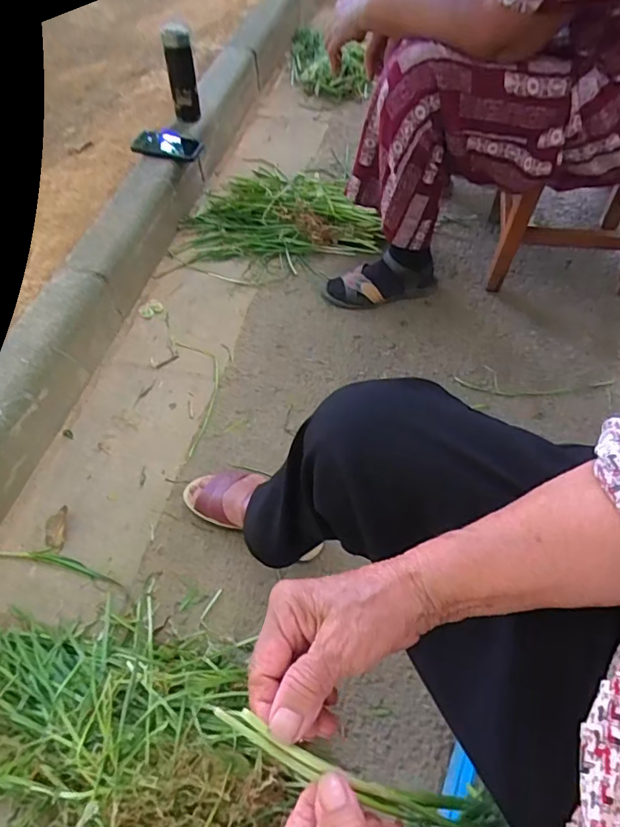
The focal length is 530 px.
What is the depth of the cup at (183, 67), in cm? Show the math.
Edges: (172, 23), (192, 123)
Real span ≈ 24.1 cm
Span in the image = sqrt((192 - 172)^2 + (123 - 23)^2) = 102 px
Depth = focal length * real span / span in the image = 530 * 24.1 / 102 = 125.2 cm
